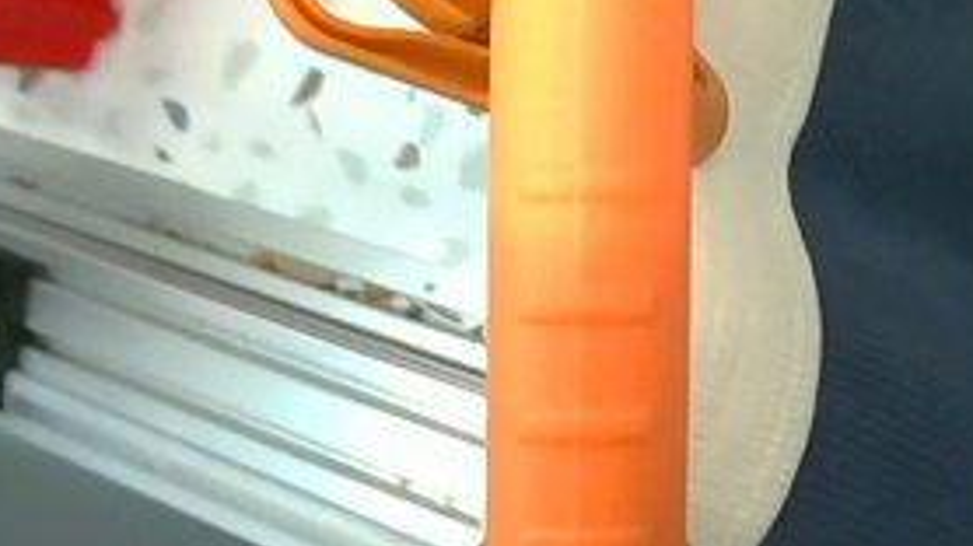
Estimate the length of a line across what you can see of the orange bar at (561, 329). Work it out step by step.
Actual span ≈ 1.0 cm
Edges: (491, 328), (687, 331)
Span in pixels = √((687 − 491)² + (331 − 328)²) = 196 px
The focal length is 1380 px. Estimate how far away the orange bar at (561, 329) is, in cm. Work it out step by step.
Depth = focal length × actual span ÷ span in pixels = 1380 × 1.0 ÷ 196 = 7.0 cm
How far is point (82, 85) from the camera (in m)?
0.56
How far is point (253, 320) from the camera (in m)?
0.54
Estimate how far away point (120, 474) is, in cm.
57.2
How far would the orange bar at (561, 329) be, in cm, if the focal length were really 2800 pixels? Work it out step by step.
Depth = focal length × actual span ÷ span in pixels = 2800 × 1.0 ÷ 196 = 14.3 cm
